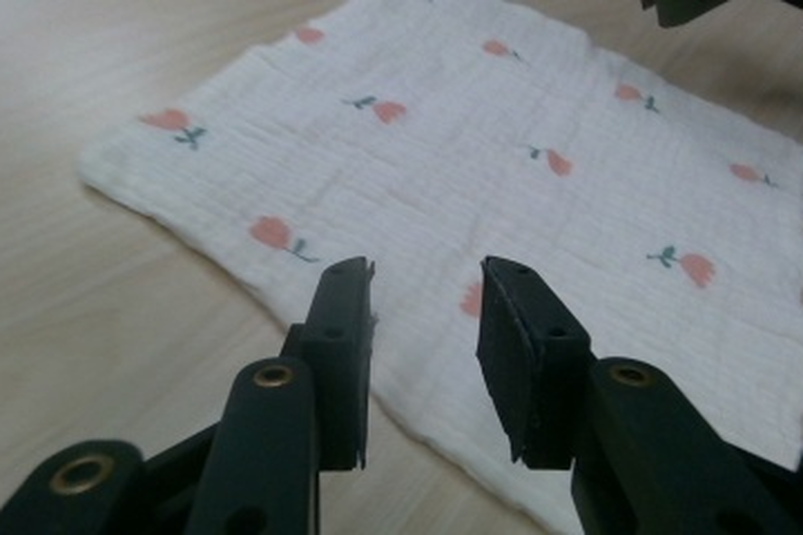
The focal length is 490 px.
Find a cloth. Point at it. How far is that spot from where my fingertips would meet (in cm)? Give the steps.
Where the fingertips would meet: at (420, 299), depth ~ 11.4 cm
Cloth: at (487, 177), depth ~ 22.3 cm
Forward = object depth - fingertip depth = 22.3 - 11.4 = 10.9 cm
Right of the fingertips ~ 4.0 cm
Down from the fingertips ~ -4.9 cm
Straight-line distance = sqrt(forward**2 + right**2 + down**2) = sqrt(10.9**2 + 4.0**2 + (-4.9)**2) = 12.6 cm
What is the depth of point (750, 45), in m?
0.357
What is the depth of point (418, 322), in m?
0.173
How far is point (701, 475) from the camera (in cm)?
5.2
